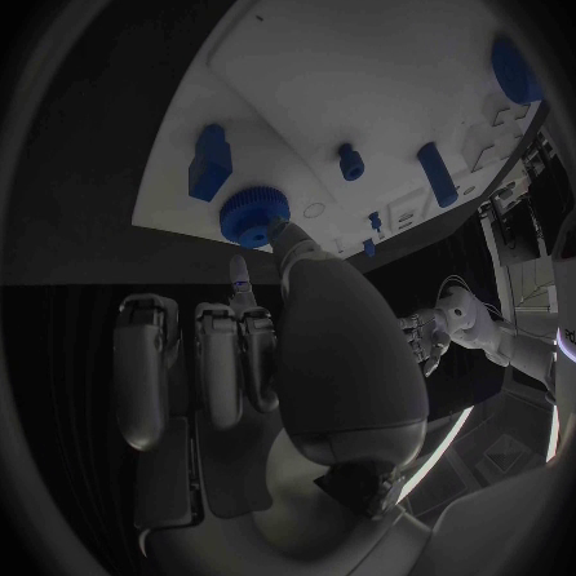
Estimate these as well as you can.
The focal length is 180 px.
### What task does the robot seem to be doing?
Handling a blue gear on a white board

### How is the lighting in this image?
The image is dim overall, with dark surroundings and a few bright strips of light at the lower right.

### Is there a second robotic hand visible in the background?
Yes, another robotic hand can be seen on the right side.

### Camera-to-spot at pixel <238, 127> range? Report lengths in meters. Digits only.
0.07

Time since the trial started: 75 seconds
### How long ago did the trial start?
The trial started 75 seconds ago.

